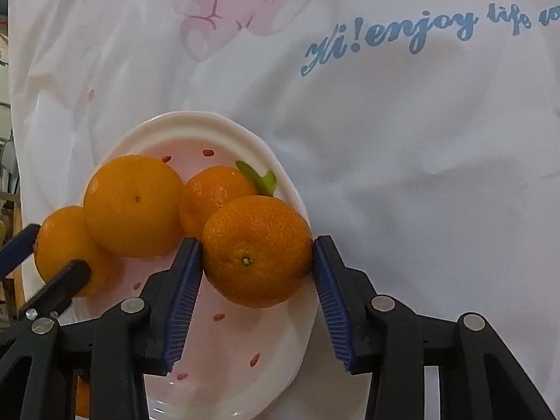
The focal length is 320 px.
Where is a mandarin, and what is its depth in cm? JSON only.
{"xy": [256, 250], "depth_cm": 10.5}
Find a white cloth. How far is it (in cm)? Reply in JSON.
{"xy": [422, 133], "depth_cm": 12.1}
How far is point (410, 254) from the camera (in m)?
0.12
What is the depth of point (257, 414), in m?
0.12
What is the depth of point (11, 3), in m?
0.31
